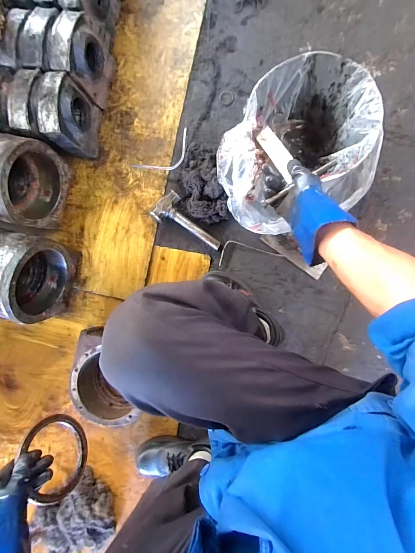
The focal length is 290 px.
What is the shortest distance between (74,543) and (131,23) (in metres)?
1.519

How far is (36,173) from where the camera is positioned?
83.8 cm

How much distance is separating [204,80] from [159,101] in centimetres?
14.5

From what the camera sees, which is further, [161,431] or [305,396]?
[161,431]

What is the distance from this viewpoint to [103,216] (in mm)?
885

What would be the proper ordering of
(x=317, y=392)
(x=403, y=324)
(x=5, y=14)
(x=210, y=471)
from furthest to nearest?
(x=5, y=14) → (x=210, y=471) → (x=317, y=392) → (x=403, y=324)

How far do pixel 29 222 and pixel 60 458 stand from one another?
0.685 metres

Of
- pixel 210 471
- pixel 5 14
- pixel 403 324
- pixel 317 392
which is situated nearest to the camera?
pixel 403 324

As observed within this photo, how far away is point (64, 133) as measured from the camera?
0.741m

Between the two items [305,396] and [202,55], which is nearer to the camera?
[305,396]

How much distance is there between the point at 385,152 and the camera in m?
0.786

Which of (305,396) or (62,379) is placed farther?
(62,379)

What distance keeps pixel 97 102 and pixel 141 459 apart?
3.370 ft

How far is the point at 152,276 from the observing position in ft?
2.812

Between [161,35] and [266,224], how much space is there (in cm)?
67.3

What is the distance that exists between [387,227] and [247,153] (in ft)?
1.446

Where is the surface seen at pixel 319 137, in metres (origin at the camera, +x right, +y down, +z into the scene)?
(0.304, -0.379, 0.779)

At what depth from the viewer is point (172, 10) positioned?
86.0cm

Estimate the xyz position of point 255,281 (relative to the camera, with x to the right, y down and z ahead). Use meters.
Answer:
(0.137, 0.015, 0.810)

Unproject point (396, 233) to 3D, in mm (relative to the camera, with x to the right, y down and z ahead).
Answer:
(505, -114, 766)

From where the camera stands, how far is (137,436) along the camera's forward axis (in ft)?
2.692

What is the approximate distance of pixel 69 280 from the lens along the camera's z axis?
85.9cm

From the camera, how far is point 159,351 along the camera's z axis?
12.54 inches
